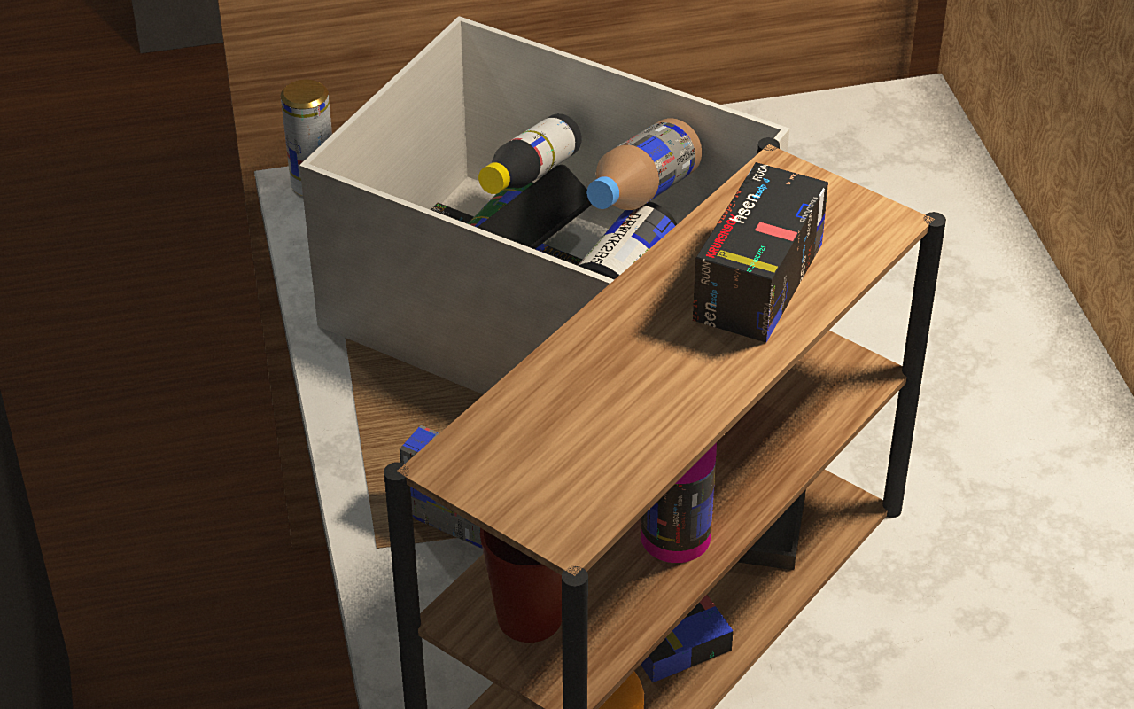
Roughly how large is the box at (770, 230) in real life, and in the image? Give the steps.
Physical size ≈ 15.1 cm
Endpoints: (716, 327), (801, 175)
Apparent size = √((801 − 716)² + (327 − 175)²) = 174 px
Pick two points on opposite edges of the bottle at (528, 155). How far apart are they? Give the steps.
Physical size ≈ 4.7 cm
Endpoints: (517, 137), (541, 175)
Apparent size = √((541 − 517)² + (175 − 137)²) = 45 px
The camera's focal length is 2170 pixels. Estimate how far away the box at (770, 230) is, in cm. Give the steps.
Depth = focal length × physical size ÷ apparent size = 2170 × 15.1 ÷ 174 = 188.3 cm
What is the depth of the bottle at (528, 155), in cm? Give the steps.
Depth = focal length × physical size ÷ apparent size = 2170 × 4.7 ÷ 45 = 226.6 cm
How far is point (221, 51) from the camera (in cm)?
409.9
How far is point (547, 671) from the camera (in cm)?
175.5
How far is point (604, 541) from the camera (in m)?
1.613
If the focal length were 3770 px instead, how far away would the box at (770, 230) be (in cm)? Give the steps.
Depth = focal length × physical size ÷ apparent size = 3770 × 15.1 ÷ 174 = 327.2 cm
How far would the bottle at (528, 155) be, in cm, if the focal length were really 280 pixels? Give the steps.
Depth = focal length × physical size ÷ apparent size = 280 × 4.7 ÷ 45 = 29.2 cm
